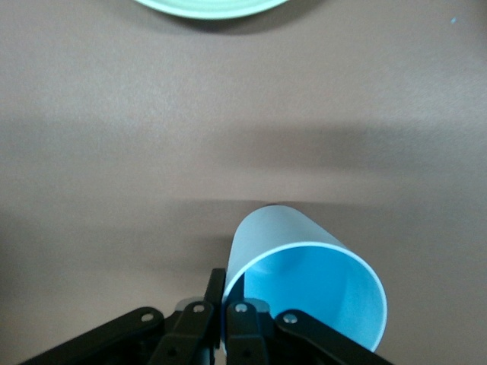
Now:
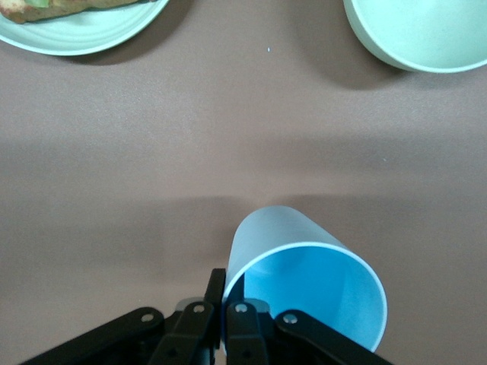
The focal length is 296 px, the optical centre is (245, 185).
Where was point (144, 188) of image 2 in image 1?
[271, 190]
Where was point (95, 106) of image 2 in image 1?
[221, 87]
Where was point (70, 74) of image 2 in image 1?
[194, 45]
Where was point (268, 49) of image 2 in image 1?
[452, 20]
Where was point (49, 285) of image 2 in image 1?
[144, 298]
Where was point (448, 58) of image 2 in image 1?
out of view
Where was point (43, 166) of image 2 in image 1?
[150, 158]
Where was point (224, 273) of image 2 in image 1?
on the gripper
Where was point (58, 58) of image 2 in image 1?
[182, 24]
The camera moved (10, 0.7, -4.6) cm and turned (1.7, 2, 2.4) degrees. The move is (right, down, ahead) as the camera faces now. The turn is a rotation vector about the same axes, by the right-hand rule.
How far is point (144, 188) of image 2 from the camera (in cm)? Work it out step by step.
In image 1: (271, 190)
Lens distortion: small
Without the rotation = (271, 190) rotated by (-1.7, -2, -2.4) degrees = (261, 198)
Disparity in x = 261 − 144 = 117 px
Pixels from centre = 261 − 245 = 16 px
Depth = (focal length × move right − pixels from centre × move ahead) ÷ disparity = (296 × 10 − 16 × (-4.6)) ÷ 117 = (2960 − (-73.6)) ÷ 117 = 3033.6 ÷ 117 = 25.9 cm
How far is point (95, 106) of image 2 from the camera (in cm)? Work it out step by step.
In image 1: (221, 87)
Lens distortion: small
Without the rotation = (221, 87) rotated by (-1.7, -2, -2.4) degrees = (207, 98)
Disparity in x = 207 − 95 = 112 px
Pixels from centre = 207 − 245 = -38 px
Depth = (focal length × move right − pixels from centre × move ahead) ÷ disparity = (296 × 10 − (-38) × (-4.6)) ÷ 112 = (2960 − 174.8) ÷ 112 = 2785.2 ÷ 112 = 24.9 cm
